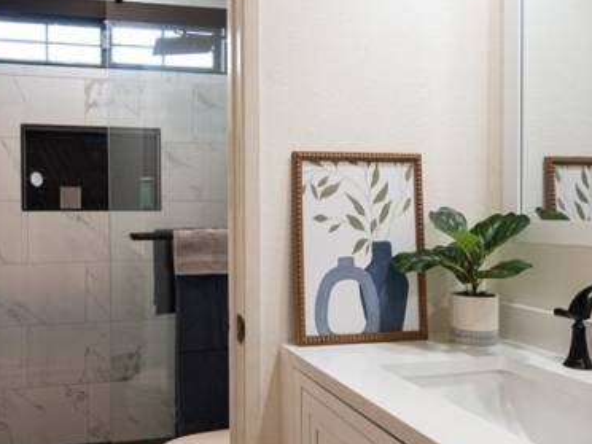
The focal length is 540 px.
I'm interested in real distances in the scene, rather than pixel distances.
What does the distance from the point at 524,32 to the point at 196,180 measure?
129cm

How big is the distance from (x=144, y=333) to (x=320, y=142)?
4.34 ft

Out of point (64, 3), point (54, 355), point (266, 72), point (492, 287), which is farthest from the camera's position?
point (54, 355)

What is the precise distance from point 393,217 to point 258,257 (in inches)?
13.4

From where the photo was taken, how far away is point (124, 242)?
7.27 ft

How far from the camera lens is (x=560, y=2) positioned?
1.31m

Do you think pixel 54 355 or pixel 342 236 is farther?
pixel 54 355

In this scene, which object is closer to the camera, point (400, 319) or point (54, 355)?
point (400, 319)

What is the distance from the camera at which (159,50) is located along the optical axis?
2.19m

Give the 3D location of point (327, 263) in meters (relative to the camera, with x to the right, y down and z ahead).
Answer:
(0.06, 0.09, 1.25)

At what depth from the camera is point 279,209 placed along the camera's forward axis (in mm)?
1228

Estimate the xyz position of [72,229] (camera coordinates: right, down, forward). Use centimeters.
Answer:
(-113, 4, 257)

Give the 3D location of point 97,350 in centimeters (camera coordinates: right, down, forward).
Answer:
(-95, 62, 246)

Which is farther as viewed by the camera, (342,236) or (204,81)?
(204,81)

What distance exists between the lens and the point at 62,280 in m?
2.55

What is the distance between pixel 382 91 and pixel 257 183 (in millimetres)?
383

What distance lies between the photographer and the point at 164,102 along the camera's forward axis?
220 cm

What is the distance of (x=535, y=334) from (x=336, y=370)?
1.69ft

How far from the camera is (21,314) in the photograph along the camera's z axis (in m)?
2.48

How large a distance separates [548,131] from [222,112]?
4.25 feet

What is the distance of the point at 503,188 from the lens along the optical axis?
1418 millimetres

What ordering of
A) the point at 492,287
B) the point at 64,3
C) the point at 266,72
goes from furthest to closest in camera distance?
the point at 64,3 → the point at 492,287 → the point at 266,72

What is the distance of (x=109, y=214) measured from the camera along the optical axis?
2.36 m
